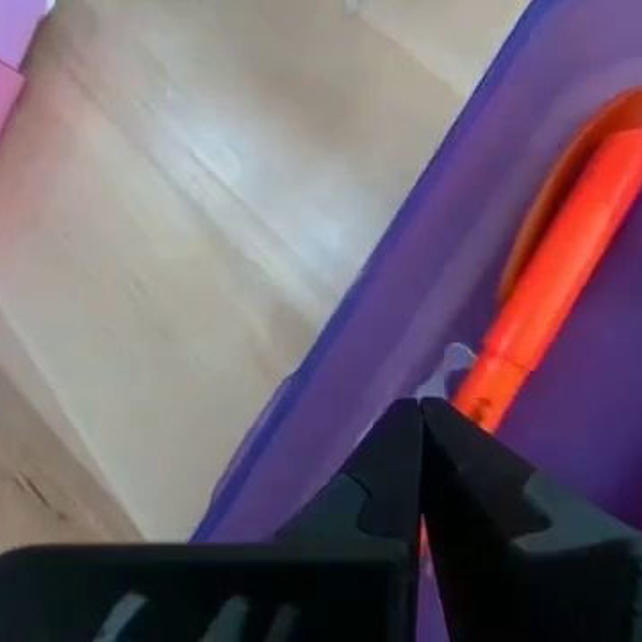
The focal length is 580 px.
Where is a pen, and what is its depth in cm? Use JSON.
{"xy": [633, 123], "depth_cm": 11.3}
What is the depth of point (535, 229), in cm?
11.8
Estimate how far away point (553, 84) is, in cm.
12.2
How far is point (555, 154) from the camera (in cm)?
12.1
